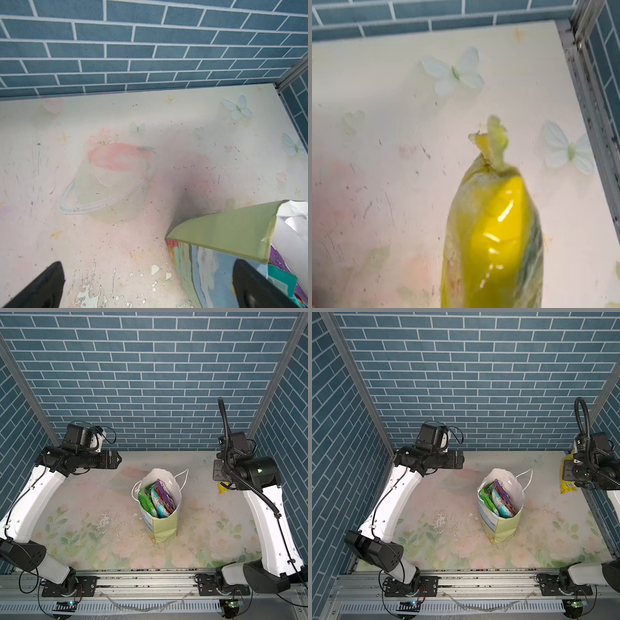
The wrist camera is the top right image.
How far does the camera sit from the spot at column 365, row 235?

around 18in

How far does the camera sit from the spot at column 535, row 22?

around 25in

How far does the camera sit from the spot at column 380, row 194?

around 19in

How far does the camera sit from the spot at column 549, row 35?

around 25in

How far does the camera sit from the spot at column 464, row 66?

around 23in

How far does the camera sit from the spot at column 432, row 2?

around 22in

